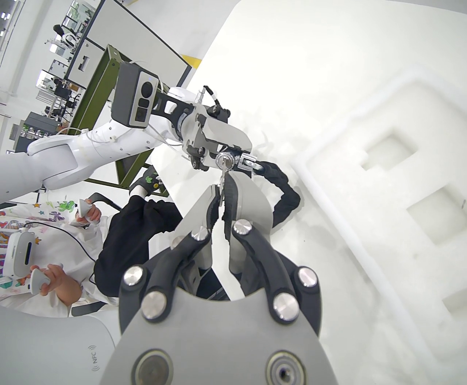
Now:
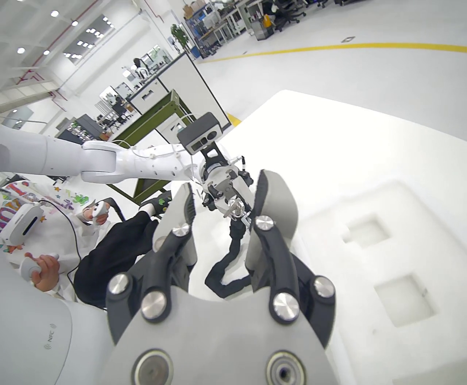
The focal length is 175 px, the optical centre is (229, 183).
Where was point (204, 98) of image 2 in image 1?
[149, 43]
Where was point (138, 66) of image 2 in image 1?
[61, 34]
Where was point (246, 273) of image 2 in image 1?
hidden
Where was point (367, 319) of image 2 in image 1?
[405, 245]
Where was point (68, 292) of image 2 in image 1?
[99, 294]
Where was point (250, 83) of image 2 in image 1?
[196, 9]
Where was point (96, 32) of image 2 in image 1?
[2, 15]
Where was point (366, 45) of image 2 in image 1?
out of view
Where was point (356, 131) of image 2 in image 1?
[347, 28]
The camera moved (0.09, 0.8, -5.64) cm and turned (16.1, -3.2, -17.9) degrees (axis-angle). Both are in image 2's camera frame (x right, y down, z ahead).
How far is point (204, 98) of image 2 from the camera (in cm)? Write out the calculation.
In image 1: (149, 43)
Lens distortion: too large to triangulate
Depth ≈ 181.7 cm
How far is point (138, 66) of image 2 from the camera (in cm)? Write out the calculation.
In image 1: (61, 34)
Lens distortion: too large to triangulate
Depth ≈ 465.5 cm
